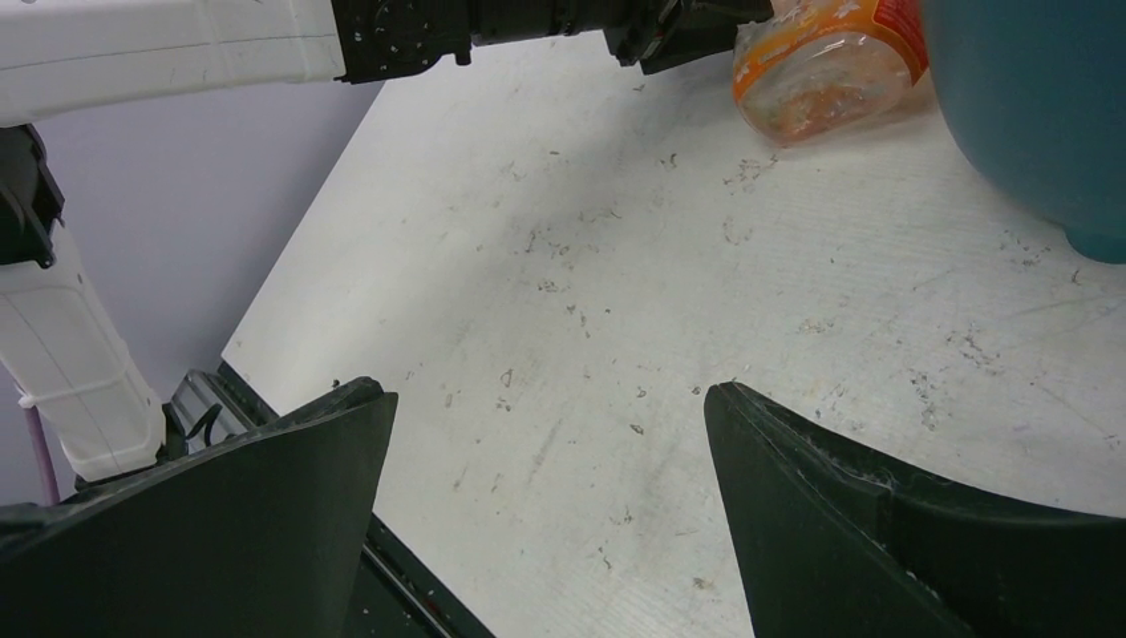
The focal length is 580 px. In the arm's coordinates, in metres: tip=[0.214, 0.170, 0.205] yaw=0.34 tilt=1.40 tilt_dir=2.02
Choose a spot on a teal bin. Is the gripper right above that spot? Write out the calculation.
Teal bin: at (1025, 56)
Spot straight below the gripper: (775, 509)
Gap right in the picture ≈ 0.140 m
Gap up in the picture ≈ 0.110 m
Picture right, in the arm's axes = (cos(yaw), sin(yaw)) = (cos(0.34), sin(0.34)) = (0.943, 0.333)
Picture up, in the arm's axes = (-sin(yaw), cos(yaw)) = (-0.333, 0.943)
Move = gap right * picture right + gap up * picture up = 0.140 * (0.943, 0.333) + 0.110 * (-0.333, 0.943) = (0.095, 0.150) m
Target = tip + move = (0.214, 0.170) + (0.095, 0.150) = (0.309, 0.320) m
Distance to move = sqrt(0.095^2 + 0.150^2) = 0.178 m
Lined up (within 0.02 m)? 0.178 >= 0.02, so no
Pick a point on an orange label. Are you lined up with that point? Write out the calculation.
Orange label: at (792, 29)
Spot straight below the gripper: (775, 509)
Gap right in the picture ≈ 0.075 m
Gap up in the picture ≈ 0.258 m
Picture right, in the arm's axes = (cos(yaw), sin(yaw)) = (cos(0.34), sin(0.34)) = (0.943, 0.333)
Picture up, in the arm's axes = (-sin(yaw), cos(yaw)) = (-0.333, 0.943)
Move = gap right * picture right + gap up * picture up = 0.075 * (0.943, 0.333) + 0.258 * (-0.333, 0.943) = (-0.015, 0.268) m
Target = tip + move = (0.214, 0.170) + (-0.015, 0.268) = (0.199, 0.438) m
Distance to move = sqrt((-0.015)^2 + 0.268^2) = 0.268 m
Lined up (within 0.02 m)? 0.268 >= 0.02, so no
